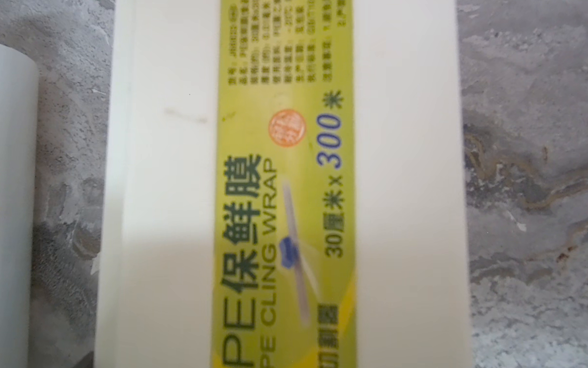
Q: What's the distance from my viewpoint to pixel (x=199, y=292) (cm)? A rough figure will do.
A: 7
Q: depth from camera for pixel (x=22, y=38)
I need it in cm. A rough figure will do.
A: 20
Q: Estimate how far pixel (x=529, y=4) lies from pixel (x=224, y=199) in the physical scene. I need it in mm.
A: 175
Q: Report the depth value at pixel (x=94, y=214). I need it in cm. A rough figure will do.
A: 18
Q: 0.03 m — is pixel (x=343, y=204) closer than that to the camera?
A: no
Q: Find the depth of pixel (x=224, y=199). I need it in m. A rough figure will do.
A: 0.07
